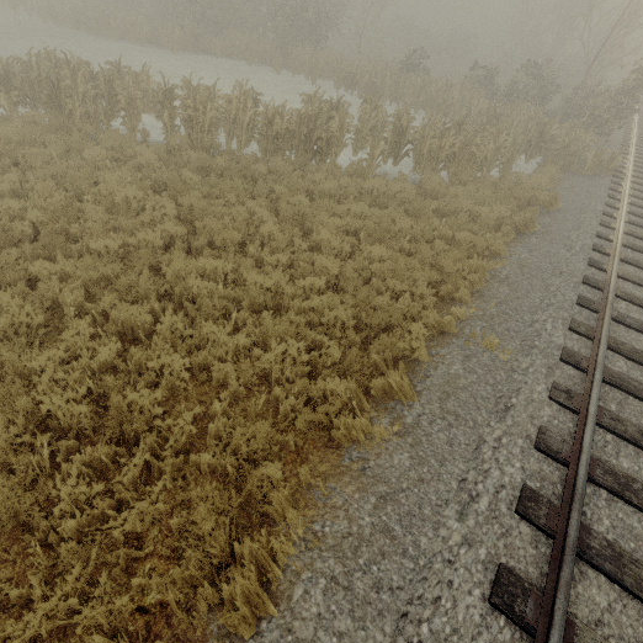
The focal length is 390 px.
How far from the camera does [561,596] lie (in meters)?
3.87

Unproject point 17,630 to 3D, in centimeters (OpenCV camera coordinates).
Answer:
(-249, 251, 325)

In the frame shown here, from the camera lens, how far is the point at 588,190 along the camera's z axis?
47.7 ft

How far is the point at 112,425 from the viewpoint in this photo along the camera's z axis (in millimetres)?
4665

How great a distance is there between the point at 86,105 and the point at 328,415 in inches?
502

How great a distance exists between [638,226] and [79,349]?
14727 mm

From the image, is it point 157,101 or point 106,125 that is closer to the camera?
point 106,125

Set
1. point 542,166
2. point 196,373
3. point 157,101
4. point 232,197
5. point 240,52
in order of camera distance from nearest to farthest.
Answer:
point 196,373 → point 232,197 → point 157,101 → point 542,166 → point 240,52

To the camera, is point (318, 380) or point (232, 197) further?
point (232, 197)

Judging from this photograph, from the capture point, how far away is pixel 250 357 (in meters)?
6.26

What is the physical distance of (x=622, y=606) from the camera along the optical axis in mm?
4156

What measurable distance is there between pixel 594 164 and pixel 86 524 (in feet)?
63.9

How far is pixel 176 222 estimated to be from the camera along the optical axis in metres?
8.44

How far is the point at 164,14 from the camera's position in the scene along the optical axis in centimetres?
2939

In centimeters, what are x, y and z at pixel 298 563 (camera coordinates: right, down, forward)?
(-24, 236, 405)

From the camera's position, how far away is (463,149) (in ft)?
43.3

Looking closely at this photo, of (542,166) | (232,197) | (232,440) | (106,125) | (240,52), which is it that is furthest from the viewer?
(240,52)

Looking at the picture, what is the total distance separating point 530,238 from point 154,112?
13623mm

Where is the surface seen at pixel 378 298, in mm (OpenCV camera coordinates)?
(1032, -439, 7357)

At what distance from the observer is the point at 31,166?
9.36 meters

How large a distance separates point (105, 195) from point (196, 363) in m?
5.90

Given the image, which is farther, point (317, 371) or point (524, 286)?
point (524, 286)

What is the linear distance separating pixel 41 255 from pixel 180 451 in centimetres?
479
